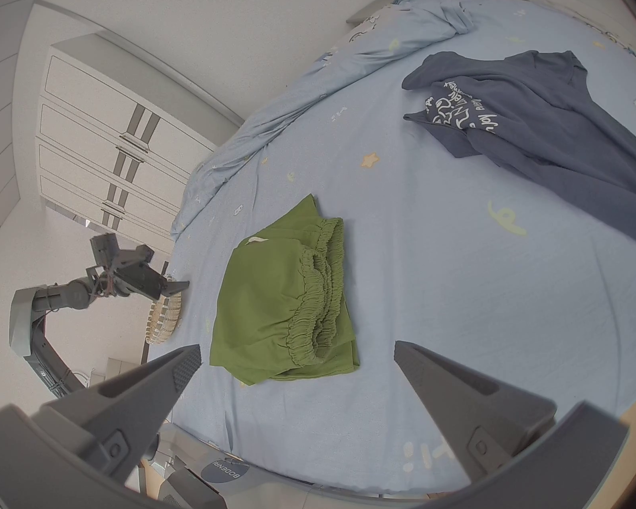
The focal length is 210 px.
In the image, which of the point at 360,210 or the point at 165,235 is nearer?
the point at 360,210

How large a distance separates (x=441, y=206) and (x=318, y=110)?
0.51 m

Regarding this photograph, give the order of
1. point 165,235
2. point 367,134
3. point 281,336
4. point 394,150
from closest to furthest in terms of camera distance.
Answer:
point 281,336 → point 394,150 → point 367,134 → point 165,235

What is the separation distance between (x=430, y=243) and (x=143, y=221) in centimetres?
226.5

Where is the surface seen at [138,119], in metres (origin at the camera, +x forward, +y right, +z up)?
(0.867, -1.125, 0.866)

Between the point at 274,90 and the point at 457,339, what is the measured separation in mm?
1854

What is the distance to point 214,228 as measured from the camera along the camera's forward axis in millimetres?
709

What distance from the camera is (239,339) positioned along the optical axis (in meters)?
0.26

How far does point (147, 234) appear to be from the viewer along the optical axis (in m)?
1.72

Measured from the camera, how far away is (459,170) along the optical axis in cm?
22.8

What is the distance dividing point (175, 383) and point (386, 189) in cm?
31.3

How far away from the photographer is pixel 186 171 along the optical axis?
1287 mm

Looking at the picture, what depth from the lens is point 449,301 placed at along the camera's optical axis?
19.1 centimetres

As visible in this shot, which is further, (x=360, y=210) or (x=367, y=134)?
(x=367, y=134)

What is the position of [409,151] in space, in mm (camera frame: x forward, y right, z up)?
(289, 144, 155)

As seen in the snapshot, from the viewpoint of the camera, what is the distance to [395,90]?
359 mm

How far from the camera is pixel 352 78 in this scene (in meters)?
0.47

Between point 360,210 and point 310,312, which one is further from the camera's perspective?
point 360,210

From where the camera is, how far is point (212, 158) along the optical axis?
0.96 meters

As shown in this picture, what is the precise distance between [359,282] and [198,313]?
498 mm

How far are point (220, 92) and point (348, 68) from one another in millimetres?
1407

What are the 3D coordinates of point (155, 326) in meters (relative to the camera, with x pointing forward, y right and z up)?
(0.667, -0.653, -0.302)

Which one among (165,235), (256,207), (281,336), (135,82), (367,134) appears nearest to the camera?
(281,336)
